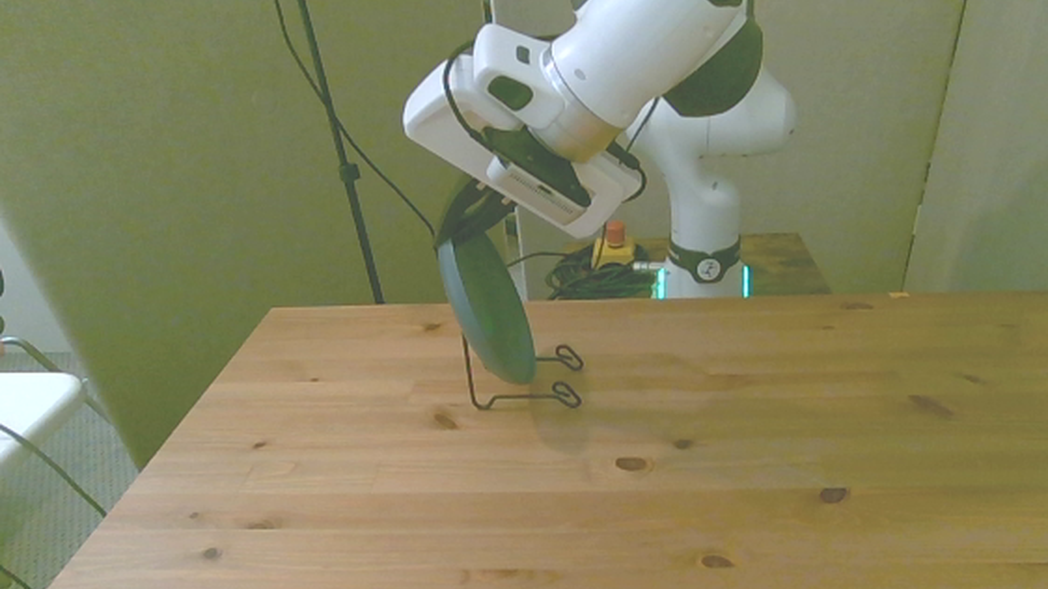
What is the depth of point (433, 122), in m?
0.577
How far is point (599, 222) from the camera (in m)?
0.673
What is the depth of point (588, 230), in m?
0.680
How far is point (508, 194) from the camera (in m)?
0.649
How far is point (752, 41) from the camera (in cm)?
61.6
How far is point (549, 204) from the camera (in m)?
0.652
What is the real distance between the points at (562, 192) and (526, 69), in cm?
12.1
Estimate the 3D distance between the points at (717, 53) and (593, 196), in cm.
15.6
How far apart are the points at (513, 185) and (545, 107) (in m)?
0.095
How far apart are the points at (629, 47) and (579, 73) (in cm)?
4.4
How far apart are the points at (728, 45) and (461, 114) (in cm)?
22.7
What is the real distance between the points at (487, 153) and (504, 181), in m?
0.031
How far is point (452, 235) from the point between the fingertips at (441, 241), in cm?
2.4
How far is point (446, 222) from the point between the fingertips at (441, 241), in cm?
3.4
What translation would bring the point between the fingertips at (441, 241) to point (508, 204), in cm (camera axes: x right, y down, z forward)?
7.0, -2.7, -4.4
